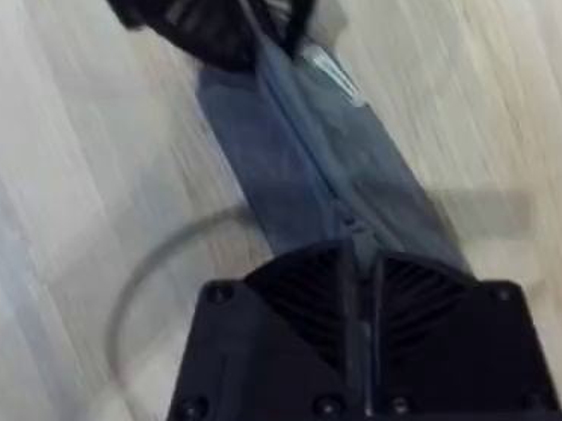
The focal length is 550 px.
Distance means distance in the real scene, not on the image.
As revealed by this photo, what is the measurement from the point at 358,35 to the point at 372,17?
0.043ft

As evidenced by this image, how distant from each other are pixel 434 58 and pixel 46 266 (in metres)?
0.253

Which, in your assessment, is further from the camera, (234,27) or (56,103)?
(56,103)

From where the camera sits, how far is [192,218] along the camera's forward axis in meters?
0.328

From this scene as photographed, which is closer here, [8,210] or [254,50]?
[254,50]

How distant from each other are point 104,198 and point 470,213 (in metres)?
0.212

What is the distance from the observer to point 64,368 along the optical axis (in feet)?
1.104

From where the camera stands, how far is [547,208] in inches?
12.42

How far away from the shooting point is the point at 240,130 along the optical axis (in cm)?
29.8

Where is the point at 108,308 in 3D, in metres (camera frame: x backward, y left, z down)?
(-0.333, 0.098, 0.056)

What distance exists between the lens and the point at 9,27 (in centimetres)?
32.9

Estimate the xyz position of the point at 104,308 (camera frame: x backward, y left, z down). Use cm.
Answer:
(-33.3, 9.9, 5.6)

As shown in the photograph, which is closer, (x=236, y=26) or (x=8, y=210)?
(x=236, y=26)

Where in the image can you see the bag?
(324, 148)

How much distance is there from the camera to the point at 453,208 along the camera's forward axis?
31.9cm

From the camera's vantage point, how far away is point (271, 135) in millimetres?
276

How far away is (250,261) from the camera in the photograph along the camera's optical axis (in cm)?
32.8

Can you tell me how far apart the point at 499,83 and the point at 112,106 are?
223mm
